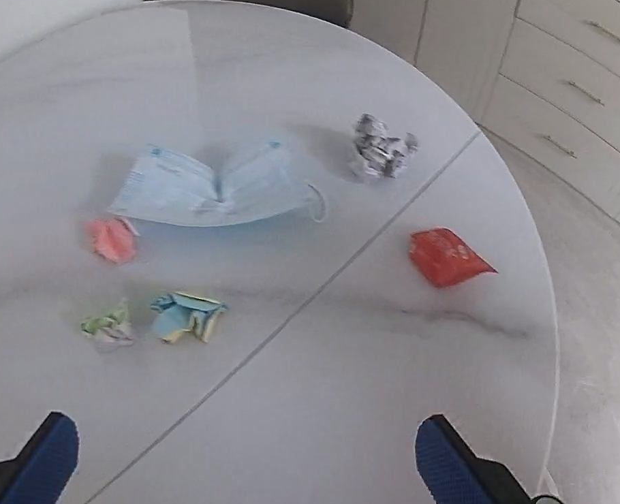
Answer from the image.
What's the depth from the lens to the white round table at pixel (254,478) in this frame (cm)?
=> 23.1 cm
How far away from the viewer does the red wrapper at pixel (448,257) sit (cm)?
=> 32.3 cm
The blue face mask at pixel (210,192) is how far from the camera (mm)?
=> 359 mm
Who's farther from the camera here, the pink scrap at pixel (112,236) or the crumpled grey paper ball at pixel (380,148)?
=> the crumpled grey paper ball
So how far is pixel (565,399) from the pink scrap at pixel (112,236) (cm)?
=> 134.0 cm
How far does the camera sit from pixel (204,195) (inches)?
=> 14.0 in
